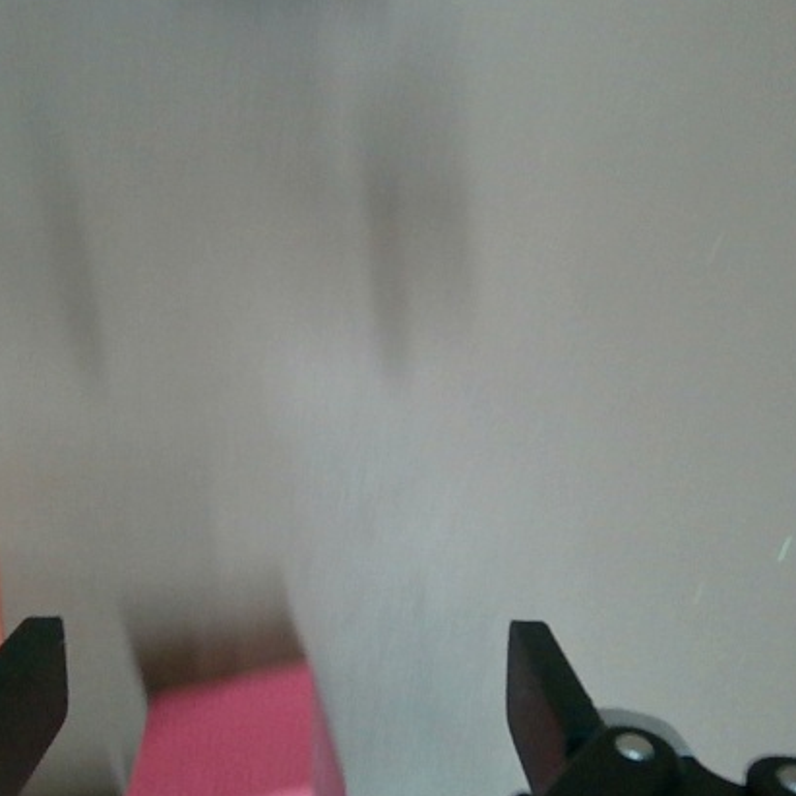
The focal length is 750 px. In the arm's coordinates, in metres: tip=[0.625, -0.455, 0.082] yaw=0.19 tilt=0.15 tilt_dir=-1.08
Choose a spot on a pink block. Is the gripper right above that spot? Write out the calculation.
Pink block: pixel (235, 758)
Going straight down, the gripper lands at: (290, 504)
Gap right in the image: about -0.019 m
Gap up in the image: about -0.067 m
Image right, in the arm's axes = (cos(yaw), sin(yaw)) = (cos(0.19), sin(0.19)) = (0.982, 0.189)
Image up, in the arm's axes = (-sin(yaw), cos(yaw)) = (-0.189, 0.982)
Move = gap right * image right + gap up * image up = -0.019 * (0.982, 0.189) + (-0.067) * (-0.189, 0.982) = (-0.006, -0.069) m
Target = tip + move = (0.625, -0.455) + (-0.006, -0.069) = (0.619, -0.524) m
Length of the move = sqrt((-0.006)^2 + (-0.069)^2) = 0.069 m
Lined up (within 0.02 m)? 0.069 >= 0.02, so no
